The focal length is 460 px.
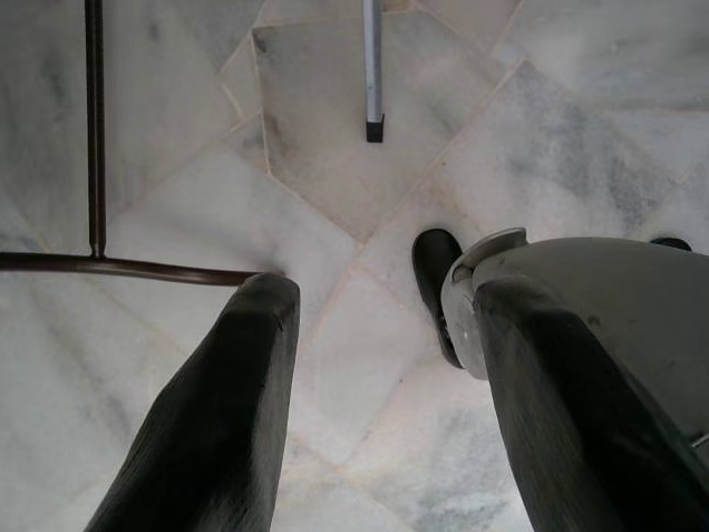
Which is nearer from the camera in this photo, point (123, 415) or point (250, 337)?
point (250, 337)

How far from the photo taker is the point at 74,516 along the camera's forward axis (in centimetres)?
70.5

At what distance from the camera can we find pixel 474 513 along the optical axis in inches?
25.23

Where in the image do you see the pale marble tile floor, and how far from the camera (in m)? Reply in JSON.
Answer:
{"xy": [365, 187], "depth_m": 0.627}

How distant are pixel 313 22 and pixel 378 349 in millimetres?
460

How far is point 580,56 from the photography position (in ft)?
1.954

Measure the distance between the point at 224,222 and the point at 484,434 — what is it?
1.547ft

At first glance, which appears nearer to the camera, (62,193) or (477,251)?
(477,251)

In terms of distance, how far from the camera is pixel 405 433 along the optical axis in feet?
2.104

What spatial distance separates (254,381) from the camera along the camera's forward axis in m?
0.063

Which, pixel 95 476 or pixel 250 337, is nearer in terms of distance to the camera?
pixel 250 337

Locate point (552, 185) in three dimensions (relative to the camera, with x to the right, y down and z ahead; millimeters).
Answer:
(266, -108, 607)

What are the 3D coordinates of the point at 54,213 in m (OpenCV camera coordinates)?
(-0.444, -0.077, 0.671)

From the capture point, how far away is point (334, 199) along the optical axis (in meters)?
0.632

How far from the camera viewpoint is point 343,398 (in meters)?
0.646

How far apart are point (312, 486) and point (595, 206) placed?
55.8cm

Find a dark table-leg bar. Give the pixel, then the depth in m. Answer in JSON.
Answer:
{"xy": [108, 266], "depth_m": 0.532}

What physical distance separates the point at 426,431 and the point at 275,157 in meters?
0.438

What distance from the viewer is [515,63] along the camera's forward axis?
0.602m
